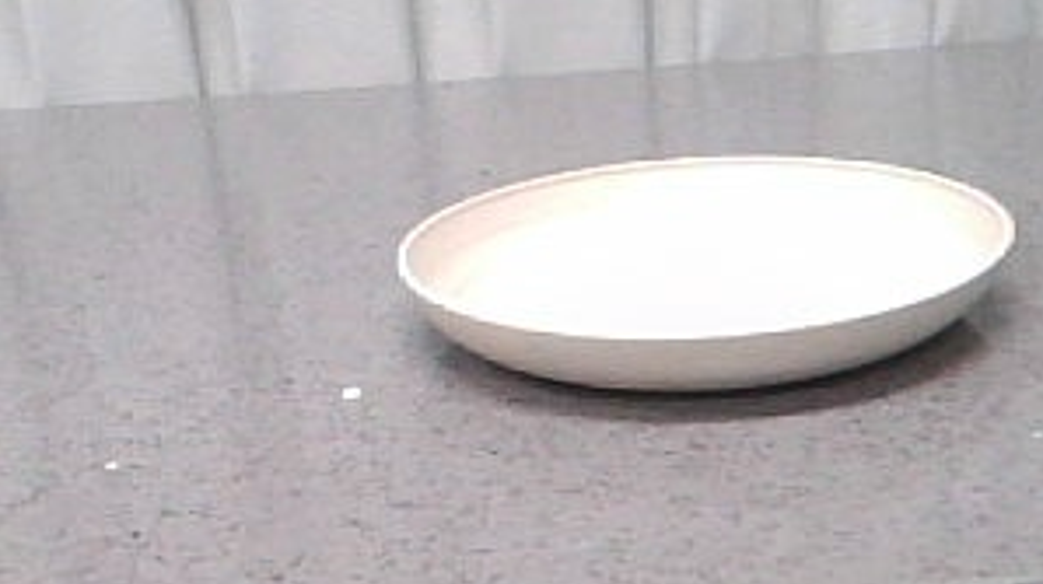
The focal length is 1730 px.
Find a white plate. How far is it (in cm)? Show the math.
Pixel: (740, 267)
Opposite edges: (400, 274), (992, 274)
Size in pixels = 992 − 400 = 592 px
Actual size ≈ 18.7 cm
Depth = focal length × actual size / size in pixels = 1730 × 18.7 / 592 = 54.6 cm
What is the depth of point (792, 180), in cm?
63.3
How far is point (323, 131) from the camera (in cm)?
87.0
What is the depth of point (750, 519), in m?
0.428
